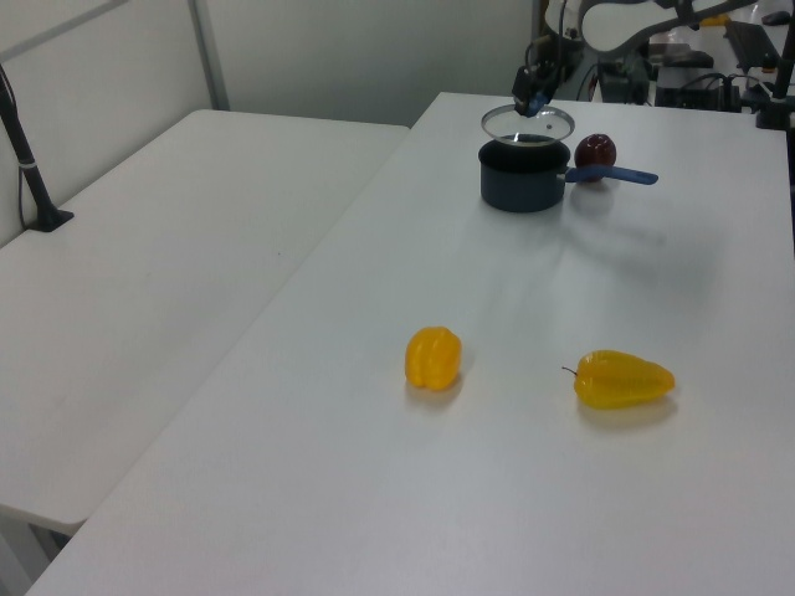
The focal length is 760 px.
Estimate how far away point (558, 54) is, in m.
1.231
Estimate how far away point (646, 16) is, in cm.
101.5
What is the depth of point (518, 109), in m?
1.339
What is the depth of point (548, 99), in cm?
137.5
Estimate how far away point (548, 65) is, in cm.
126.3
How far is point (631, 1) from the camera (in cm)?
101.7
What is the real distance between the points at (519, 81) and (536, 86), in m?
0.037
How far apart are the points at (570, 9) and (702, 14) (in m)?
0.238
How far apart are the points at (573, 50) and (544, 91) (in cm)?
15.2
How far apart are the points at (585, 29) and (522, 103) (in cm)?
26.5
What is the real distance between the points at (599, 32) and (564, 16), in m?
0.139
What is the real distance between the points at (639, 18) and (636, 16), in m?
0.004
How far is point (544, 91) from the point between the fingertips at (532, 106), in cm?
3.6
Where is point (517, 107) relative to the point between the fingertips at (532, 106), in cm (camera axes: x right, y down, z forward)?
-3.1, 0.9, -2.9
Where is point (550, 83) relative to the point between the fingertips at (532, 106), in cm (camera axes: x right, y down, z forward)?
3.1, -3.6, -1.5
